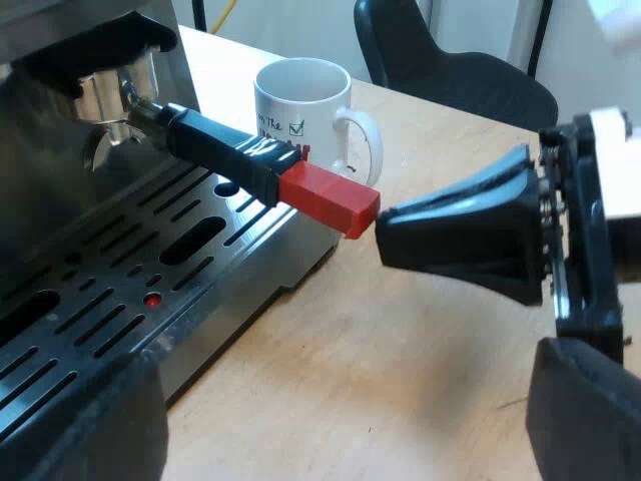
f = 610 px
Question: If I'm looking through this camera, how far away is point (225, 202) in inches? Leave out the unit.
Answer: 17.3

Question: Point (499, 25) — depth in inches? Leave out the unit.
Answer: 54.5

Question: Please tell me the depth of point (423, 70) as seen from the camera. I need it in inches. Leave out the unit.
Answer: 42.2

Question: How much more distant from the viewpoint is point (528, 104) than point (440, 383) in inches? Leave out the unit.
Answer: 27.0

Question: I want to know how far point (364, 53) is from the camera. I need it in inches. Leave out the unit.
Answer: 39.2

